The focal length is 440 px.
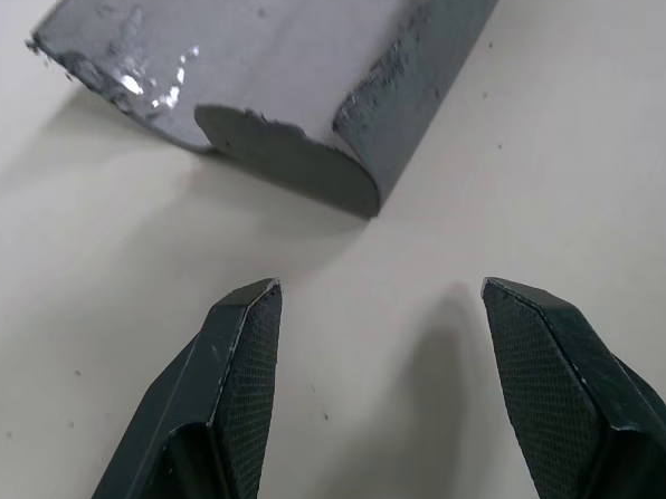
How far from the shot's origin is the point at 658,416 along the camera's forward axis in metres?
0.058

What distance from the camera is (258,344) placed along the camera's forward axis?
3.38 inches

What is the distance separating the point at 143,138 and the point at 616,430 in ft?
0.529

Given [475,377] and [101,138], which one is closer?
[475,377]

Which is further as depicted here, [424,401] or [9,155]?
[9,155]

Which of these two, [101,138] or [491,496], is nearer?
[491,496]

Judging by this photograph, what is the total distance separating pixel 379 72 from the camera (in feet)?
0.312

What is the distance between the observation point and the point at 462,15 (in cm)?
12.9

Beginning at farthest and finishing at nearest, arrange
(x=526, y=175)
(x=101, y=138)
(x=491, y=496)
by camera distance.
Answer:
(x=101, y=138)
(x=526, y=175)
(x=491, y=496)

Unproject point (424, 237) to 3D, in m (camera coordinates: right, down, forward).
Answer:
(0.025, -0.003, 0.121)

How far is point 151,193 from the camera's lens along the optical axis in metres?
0.150

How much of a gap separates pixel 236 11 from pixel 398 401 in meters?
0.150

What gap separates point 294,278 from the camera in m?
0.125

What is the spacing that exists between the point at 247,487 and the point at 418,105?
100mm

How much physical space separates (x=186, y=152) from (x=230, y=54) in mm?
41

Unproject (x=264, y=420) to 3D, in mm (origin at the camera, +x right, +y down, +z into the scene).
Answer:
(-13, 34, 86)

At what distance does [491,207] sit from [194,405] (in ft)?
0.302

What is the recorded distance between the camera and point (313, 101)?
0.486 feet

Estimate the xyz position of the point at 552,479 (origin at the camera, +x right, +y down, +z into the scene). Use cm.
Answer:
(3.6, 3.8, 7.0)

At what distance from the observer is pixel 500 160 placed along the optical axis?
12.5cm

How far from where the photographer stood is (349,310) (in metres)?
0.116

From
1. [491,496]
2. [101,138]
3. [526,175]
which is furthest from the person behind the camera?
[101,138]
